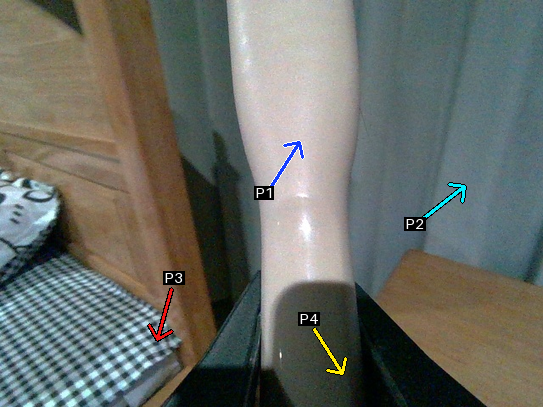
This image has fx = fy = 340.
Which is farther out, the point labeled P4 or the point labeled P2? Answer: The point labeled P2
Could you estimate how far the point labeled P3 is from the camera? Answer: About 0.505 meters
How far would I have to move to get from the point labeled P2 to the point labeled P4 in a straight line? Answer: About 0.627 meters
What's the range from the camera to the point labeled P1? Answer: About 0.083 meters
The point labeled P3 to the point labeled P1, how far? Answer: About 0.507 meters
